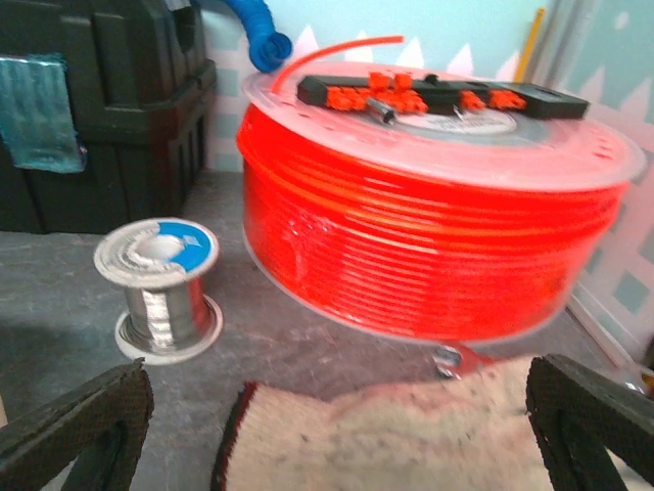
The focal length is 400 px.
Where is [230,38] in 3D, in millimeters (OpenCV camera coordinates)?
(-101, -221, 425)

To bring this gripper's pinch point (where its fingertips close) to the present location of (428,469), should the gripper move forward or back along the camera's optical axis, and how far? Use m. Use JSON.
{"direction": "forward", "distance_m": 0.091}

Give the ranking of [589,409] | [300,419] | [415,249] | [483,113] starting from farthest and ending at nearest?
[483,113] → [415,249] → [300,419] → [589,409]

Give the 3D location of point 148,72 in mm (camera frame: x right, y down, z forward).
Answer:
(-115, -112, 258)

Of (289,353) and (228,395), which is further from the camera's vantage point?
(289,353)

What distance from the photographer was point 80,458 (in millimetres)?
80

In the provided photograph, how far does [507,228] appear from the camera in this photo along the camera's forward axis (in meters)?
0.217

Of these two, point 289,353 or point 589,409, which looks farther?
point 289,353

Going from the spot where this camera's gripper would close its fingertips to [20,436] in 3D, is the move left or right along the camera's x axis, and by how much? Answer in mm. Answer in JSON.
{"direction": "left", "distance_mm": 53}

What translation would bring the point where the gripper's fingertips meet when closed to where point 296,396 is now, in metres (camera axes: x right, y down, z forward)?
(-0.015, 0.047, 0.113)

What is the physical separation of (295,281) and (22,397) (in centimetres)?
16.2

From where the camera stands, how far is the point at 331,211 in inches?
8.95

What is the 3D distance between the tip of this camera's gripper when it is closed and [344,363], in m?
0.152

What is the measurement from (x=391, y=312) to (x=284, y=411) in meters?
0.091

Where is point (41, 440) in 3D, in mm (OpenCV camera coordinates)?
(-47, 33, 66)

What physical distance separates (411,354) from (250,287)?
0.122 metres

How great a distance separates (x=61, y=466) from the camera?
0.068 meters

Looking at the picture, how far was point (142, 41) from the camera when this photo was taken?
0.248 meters

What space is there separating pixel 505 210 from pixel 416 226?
47 mm

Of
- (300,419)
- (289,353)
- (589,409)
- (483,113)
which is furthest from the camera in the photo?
(483,113)

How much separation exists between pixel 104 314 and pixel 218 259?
0.090 meters

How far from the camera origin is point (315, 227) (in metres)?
0.241

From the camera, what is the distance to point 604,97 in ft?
1.260

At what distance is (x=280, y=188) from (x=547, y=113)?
235mm

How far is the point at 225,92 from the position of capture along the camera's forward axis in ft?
1.482

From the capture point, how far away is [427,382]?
23.7 cm

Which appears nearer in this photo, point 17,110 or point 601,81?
point 17,110
